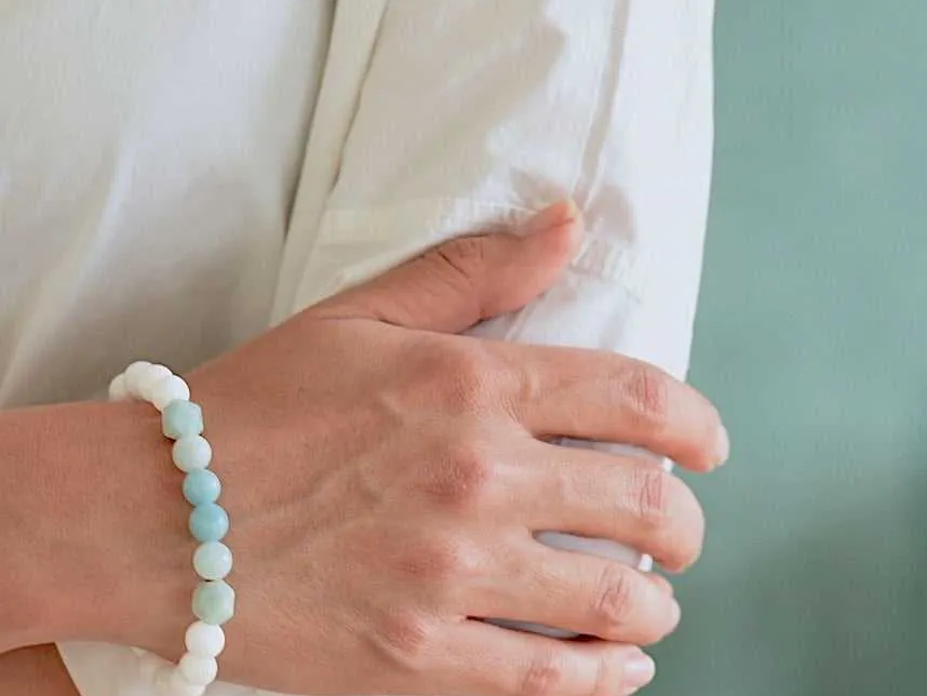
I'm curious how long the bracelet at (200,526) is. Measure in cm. Approximately 6.8 cm
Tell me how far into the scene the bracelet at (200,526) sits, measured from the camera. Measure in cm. Approximately 43.7 cm
